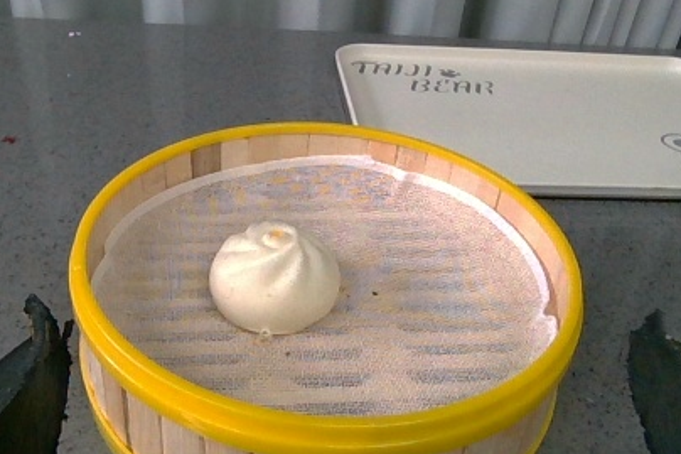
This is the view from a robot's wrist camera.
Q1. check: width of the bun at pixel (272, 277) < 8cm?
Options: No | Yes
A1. Yes

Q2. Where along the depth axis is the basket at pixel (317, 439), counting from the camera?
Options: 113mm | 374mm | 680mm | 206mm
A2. 206mm

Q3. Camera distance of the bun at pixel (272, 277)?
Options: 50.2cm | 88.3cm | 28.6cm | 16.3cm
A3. 28.6cm

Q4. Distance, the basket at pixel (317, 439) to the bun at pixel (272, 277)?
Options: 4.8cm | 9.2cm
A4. 9.2cm

